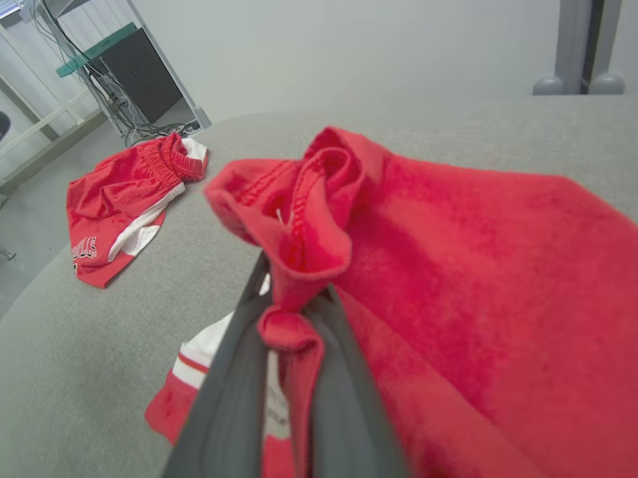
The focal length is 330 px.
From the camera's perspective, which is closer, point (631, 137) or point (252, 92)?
point (631, 137)

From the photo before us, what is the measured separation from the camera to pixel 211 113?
1041 millimetres

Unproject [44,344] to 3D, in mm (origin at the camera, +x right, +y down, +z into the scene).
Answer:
(-259, 101, 282)

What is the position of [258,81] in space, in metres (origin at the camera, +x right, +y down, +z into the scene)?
(-0.157, -0.407, 0.820)

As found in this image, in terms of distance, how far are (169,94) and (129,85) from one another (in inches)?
9.54

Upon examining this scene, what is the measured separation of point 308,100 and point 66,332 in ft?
2.255

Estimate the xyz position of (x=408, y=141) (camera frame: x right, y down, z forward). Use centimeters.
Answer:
(7.7, -8.5, 28.6)

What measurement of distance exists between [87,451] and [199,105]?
1061 mm

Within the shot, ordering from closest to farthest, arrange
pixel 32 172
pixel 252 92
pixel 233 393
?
pixel 233 393 → pixel 252 92 → pixel 32 172

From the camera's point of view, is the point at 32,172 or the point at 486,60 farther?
the point at 32,172

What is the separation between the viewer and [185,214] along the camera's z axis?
1.073 ft

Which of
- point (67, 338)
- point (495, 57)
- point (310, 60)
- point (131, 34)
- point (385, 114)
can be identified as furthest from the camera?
point (131, 34)

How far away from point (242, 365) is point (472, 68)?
62.1 cm

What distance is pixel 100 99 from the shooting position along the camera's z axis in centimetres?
162.2

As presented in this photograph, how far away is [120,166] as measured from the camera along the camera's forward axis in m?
0.375

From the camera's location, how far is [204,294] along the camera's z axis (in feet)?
0.776

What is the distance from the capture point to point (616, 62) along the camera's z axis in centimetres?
43.9

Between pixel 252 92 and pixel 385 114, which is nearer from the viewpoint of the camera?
pixel 385 114

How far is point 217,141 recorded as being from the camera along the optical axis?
1.502ft

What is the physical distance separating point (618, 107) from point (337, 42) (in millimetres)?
517

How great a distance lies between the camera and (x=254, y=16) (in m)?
0.676

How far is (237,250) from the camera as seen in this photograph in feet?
0.840

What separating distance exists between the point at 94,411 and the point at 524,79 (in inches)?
26.32
